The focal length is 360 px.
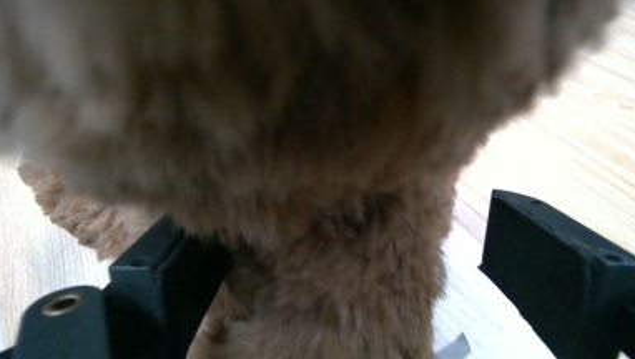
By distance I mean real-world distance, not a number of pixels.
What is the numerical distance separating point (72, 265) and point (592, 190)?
318 mm

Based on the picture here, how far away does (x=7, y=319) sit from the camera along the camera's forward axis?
0.624 feet

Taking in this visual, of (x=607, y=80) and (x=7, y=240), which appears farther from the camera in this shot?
(x=607, y=80)

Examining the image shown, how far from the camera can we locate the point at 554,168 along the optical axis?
23.5 centimetres

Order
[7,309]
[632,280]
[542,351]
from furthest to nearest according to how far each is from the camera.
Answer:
[7,309] → [542,351] → [632,280]

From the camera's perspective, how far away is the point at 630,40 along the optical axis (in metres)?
0.329

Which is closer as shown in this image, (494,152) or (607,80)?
(494,152)

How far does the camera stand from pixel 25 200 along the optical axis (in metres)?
0.243

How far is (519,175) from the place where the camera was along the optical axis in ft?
0.763

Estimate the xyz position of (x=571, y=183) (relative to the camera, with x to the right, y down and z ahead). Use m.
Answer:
(0.162, 0.003, 0.226)

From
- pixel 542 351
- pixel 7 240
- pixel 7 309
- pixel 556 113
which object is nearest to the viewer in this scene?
pixel 542 351

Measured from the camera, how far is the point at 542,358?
164 millimetres

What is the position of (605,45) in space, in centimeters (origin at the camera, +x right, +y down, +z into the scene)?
(26.3, -12.2, 32.5)

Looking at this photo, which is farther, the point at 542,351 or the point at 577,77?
the point at 577,77

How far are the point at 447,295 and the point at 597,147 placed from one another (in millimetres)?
162

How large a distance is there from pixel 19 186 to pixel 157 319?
25.8 cm

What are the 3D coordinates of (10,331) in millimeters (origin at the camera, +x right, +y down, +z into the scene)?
(-157, 78, 186)

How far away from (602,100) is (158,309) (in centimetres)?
34.0

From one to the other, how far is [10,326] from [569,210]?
0.317 m

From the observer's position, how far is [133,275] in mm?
63

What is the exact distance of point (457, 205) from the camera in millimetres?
220

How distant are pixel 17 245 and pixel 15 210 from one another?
30mm

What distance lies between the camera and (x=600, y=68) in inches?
11.92
